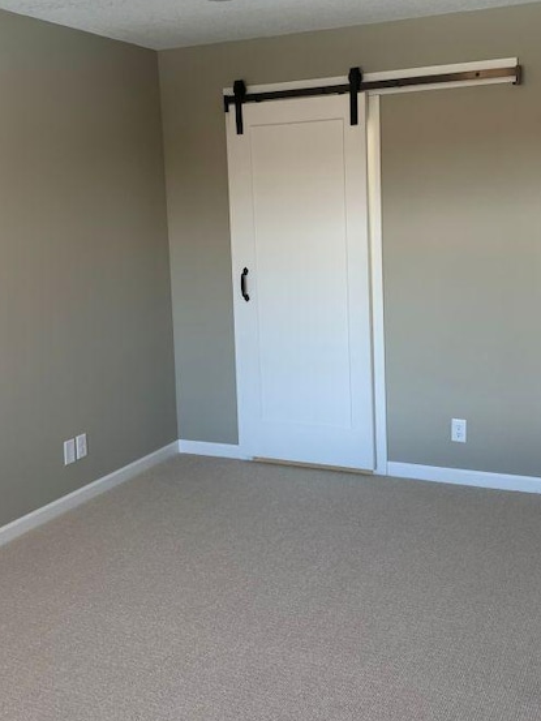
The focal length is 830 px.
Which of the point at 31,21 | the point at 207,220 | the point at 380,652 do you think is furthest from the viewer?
the point at 207,220

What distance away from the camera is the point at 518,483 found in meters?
4.25

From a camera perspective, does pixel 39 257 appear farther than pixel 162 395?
No

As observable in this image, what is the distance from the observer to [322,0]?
361 centimetres

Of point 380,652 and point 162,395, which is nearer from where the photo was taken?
point 380,652

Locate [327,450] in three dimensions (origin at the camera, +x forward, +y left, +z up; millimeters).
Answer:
(4666, -321, -500)

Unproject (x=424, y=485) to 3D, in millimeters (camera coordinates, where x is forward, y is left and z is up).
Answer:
(4396, -810, -656)

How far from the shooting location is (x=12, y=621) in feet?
10.3

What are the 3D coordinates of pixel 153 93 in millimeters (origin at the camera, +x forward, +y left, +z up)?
(4662, 671, 1527)

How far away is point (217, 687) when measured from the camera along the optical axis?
8.75ft

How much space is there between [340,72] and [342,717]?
3097 millimetres

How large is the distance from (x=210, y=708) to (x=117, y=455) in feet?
7.14

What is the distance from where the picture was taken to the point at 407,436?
176 inches

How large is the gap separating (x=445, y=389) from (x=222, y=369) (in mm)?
1317

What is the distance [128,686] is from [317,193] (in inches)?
105

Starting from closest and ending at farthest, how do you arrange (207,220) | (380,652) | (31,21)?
1. (380,652)
2. (31,21)
3. (207,220)

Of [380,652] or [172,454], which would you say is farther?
[172,454]

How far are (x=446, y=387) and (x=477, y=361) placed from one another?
218 millimetres

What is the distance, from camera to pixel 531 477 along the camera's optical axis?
423 cm

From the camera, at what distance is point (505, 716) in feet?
8.09

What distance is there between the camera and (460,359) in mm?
4274

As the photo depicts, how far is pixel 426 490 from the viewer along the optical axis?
432 cm

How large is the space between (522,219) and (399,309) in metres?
0.78
